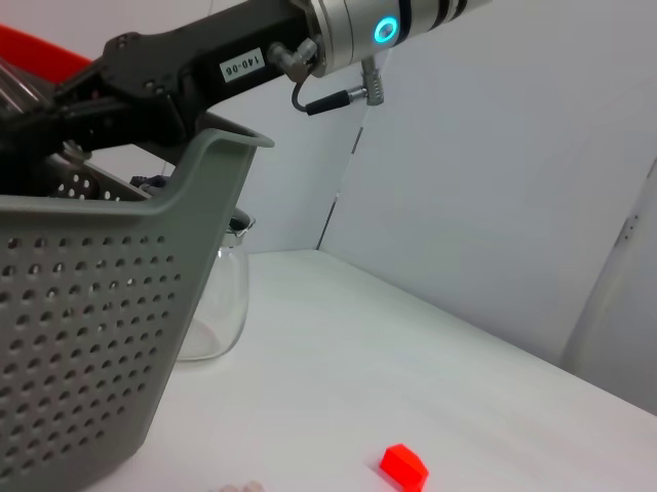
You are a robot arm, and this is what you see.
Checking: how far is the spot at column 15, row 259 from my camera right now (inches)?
The camera is 8.6 inches from the spot at column 15, row 259.

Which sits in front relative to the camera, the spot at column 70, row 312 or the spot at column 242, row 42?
The spot at column 70, row 312.

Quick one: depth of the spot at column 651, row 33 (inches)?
Looks like 32.3 inches.

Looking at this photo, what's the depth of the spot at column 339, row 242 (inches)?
About 39.4 inches from the camera.

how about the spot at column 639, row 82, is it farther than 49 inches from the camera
no

